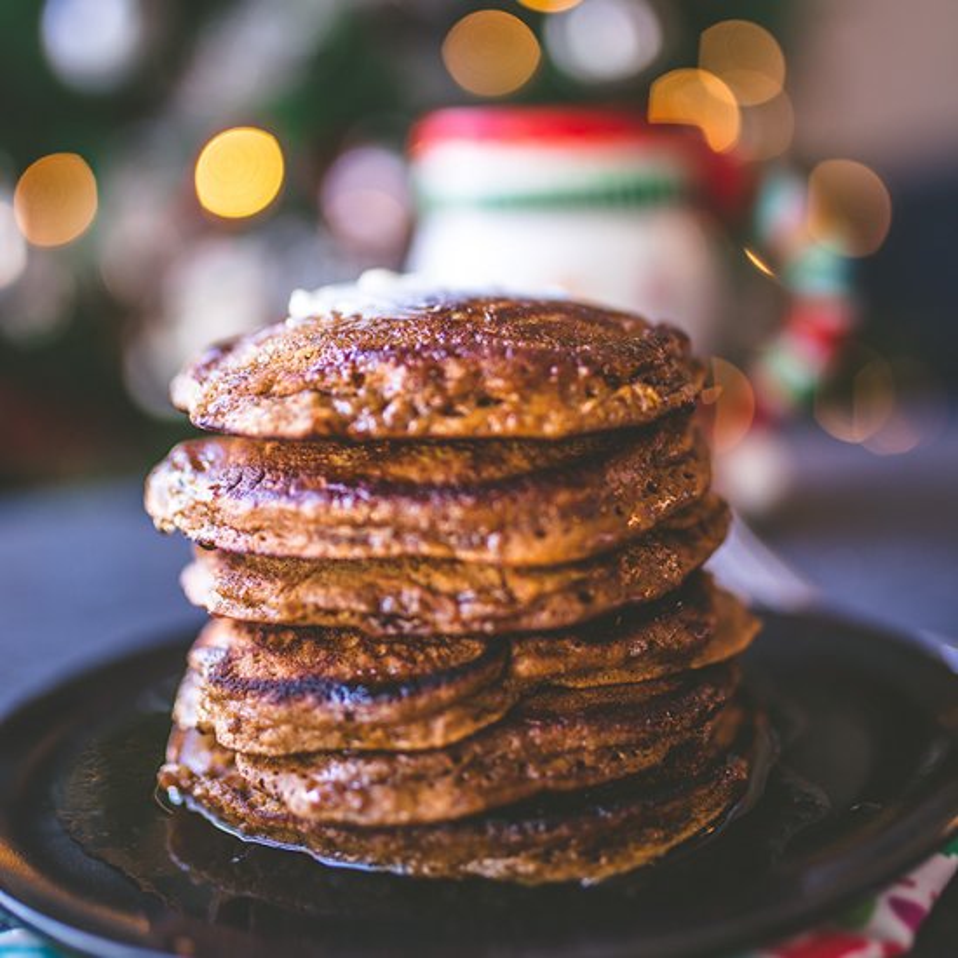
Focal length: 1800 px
The white jar body is it farther from camera than the stack of pancakes? Write 1 for yes and 0 for no.
Answer: 1
Tell me how far into the scene the surface at column 25, row 523 sits, measured from the camera. In cm, please. Roughly is fine.
Answer: Approximately 67 cm
How far is the white jar body located at column 582, row 256 away from the top pancake located at column 445, row 371, in cm? Roughly is fine.
Answer: Approximately 22 cm
